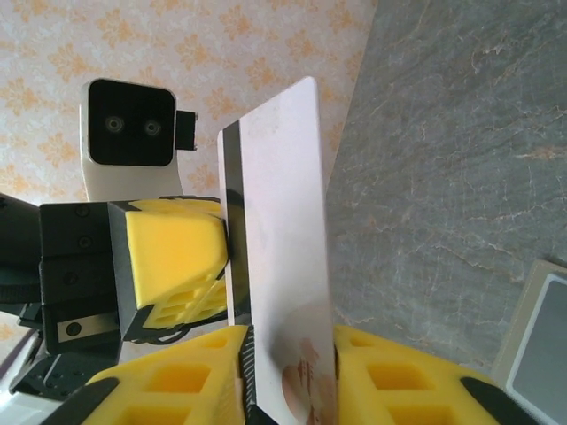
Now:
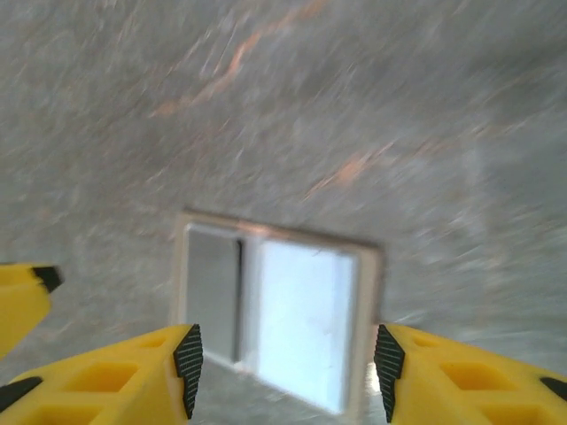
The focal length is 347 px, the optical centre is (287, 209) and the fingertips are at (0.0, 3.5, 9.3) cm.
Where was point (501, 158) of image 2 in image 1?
out of view
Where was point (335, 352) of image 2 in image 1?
out of view
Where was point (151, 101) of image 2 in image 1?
[525, 142]
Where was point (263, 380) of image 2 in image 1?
out of view
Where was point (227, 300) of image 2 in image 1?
out of view
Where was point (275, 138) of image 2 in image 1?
out of view
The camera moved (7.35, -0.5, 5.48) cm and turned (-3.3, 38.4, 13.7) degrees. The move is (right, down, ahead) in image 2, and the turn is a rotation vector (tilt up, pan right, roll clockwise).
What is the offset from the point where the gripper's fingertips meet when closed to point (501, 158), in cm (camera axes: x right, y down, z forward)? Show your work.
In image 1: out of view, so can't triangulate
Depth by eye ≈ 15.6 cm
Right of the camera ≈ 9.8 cm
Down from the camera ≈ -2.3 cm
From the fingertips = (right, down, depth) - fingertips = (9.8, -2.3, 15.6) - (0.0, 3.5, 9.3) = (9.8, -5.8, 6.3) cm
Between the fingers? no
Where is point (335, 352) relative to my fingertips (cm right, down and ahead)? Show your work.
In image 1: out of view, so can't triangulate
Depth by eye ≈ 19.8 cm
Right of the camera = (x - centre x) · depth / focal length = (335 - 287) · 19.8 / 347 = 2.7 cm
Down from the camera = (y - centre y) · depth / focal length = (352 - 209) · 19.8 / 347 = 8.2 cm
From the fingertips = (right, down, depth) - fingertips = (2.7, 8.2, 19.8) - (0.0, 3.5, 9.3) = (2.7, 4.7, 10.5) cm
Between the fingers? no
